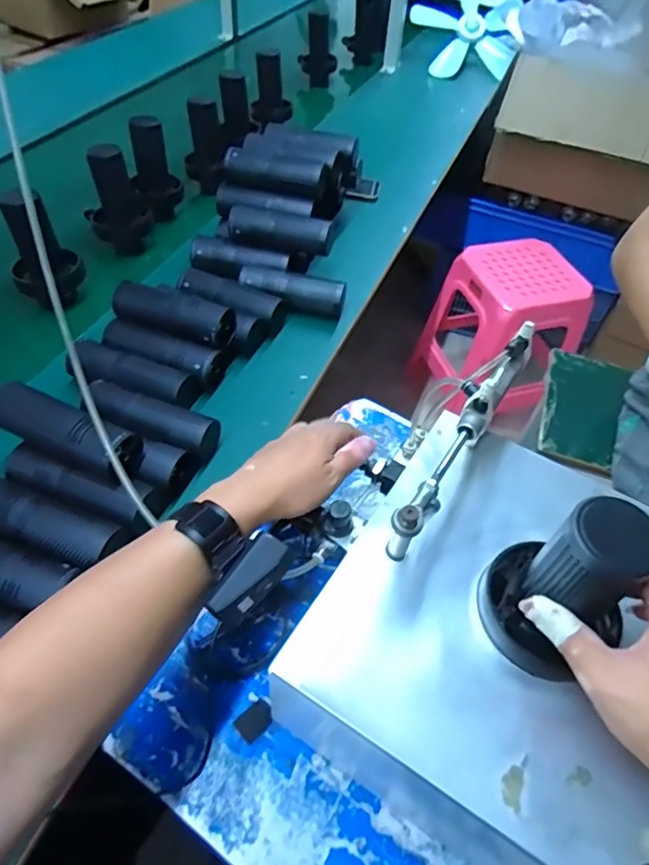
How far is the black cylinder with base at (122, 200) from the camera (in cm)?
89.7
